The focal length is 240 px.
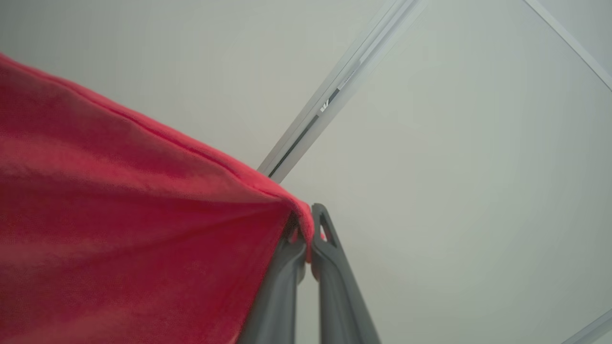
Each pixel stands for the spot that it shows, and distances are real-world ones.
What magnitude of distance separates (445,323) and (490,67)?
2.148 ft

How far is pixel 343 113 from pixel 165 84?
1.635 ft

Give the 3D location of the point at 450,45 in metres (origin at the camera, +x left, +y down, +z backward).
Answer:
(-0.337, -0.340, -0.536)

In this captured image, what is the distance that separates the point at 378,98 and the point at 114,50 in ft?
2.470

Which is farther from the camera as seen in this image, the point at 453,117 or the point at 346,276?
the point at 453,117

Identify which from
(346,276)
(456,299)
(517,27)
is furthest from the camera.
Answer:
(456,299)

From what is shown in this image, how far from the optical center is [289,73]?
2.010 feet

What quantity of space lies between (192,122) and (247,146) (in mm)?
171

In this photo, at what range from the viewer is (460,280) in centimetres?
61.0

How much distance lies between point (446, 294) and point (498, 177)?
1.079 feet

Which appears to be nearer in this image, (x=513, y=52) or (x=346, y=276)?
(x=346, y=276)

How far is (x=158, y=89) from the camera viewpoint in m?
0.652

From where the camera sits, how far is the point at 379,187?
62.5cm

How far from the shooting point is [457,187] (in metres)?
0.589

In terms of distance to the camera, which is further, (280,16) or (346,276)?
(280,16)

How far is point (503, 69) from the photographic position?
52.1cm

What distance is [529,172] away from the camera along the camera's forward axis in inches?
21.73

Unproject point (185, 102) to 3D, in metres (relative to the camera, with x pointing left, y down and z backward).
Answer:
(0.334, -0.246, -0.650)

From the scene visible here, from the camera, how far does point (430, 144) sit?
1.936 feet

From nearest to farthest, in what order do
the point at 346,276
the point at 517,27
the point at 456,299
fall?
the point at 346,276, the point at 517,27, the point at 456,299

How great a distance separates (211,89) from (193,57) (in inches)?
3.77

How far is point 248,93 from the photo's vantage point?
0.631 metres

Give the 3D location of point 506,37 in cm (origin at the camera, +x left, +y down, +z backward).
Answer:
(-45.3, -34.7, -51.0)
